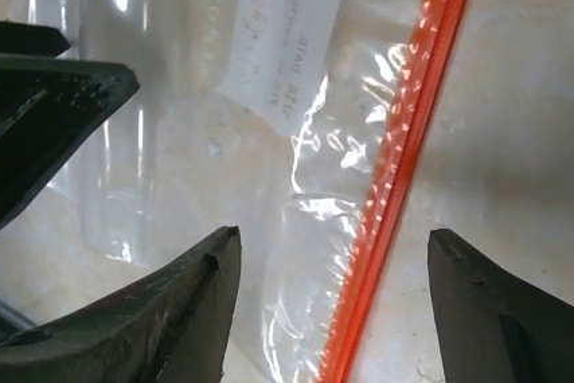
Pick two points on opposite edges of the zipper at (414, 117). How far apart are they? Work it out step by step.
Real span ≈ 1.3 cm
Edge pixels: (391, 111), (429, 122)
Apparent span = √((429 − 391)² + (122 − 111)²) = 40 px
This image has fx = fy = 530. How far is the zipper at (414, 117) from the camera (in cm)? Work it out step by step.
Distance from the camera = focal length × real span ÷ apparent span = 530 × 1.3 ÷ 40 = 17.2 cm
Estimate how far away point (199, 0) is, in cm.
21.1
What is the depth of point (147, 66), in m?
0.242
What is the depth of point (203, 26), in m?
0.213
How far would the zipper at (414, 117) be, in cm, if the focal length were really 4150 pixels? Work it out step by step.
Distance from the camera = focal length × real span ÷ apparent span = 4150 × 1.3 ÷ 40 = 134.9 cm
